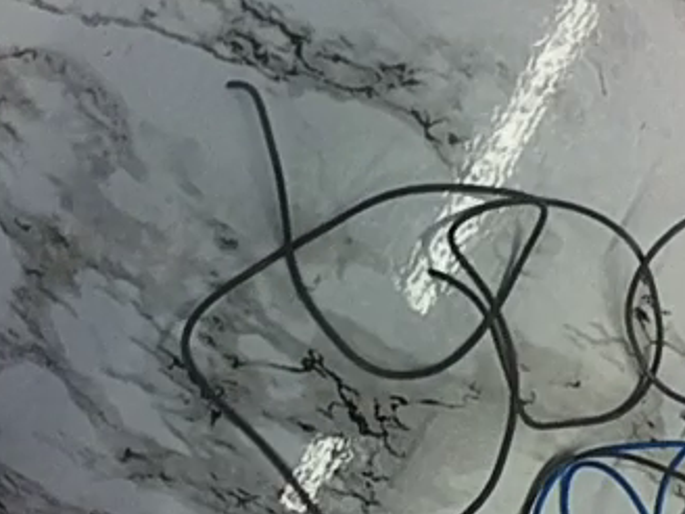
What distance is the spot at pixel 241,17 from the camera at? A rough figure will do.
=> approximately 17 centimetres
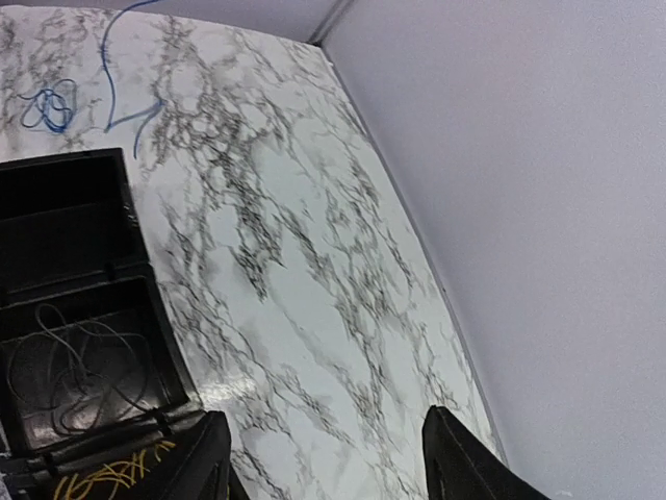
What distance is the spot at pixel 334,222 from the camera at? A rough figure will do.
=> approximately 51 centimetres
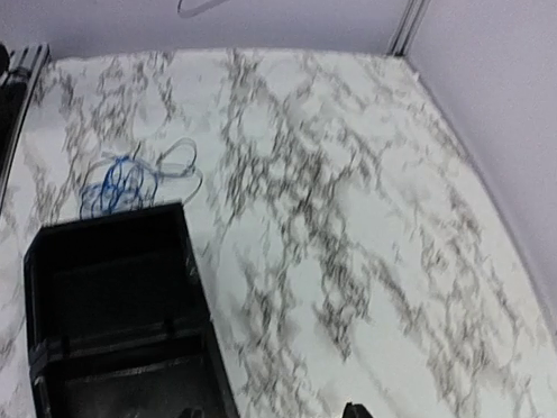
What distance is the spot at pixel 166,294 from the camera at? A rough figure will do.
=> approximately 38 centimetres
